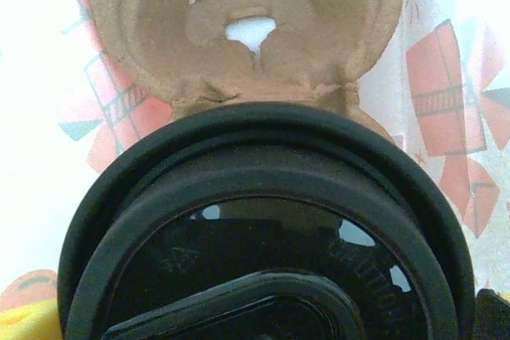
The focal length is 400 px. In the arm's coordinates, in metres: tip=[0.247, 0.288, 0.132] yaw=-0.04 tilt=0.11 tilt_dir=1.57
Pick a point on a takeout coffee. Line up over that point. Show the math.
Takeout coffee: at (257, 267)
Spot straight below the gripper: (278, 317)
Gap right in the image ≈ -0.004 m
Gap up in the image ≈ 0.021 m
Image right, in the arm's axes = (cos(yaw), sin(yaw)) = (cos(-0.04), sin(-0.04)) = (0.999, -0.040)
Image up, in the arm's axes = (-sin(yaw), cos(yaw)) = (0.040, 0.999)
Move = gap right × image right + gap up × image up = -0.004 × (0.999, -0.040) + 0.021 × (0.040, 0.999) = (-0.003, 0.021) m
Target = tip + move = (0.247, 0.288) + (-0.003, 0.021) = (0.244, 0.309) m
Distance to move = √((-0.003)² + 0.021²) = 0.021 m
Already lined up (within 0.02 m)? 0.021 ≥ 0.02, so no
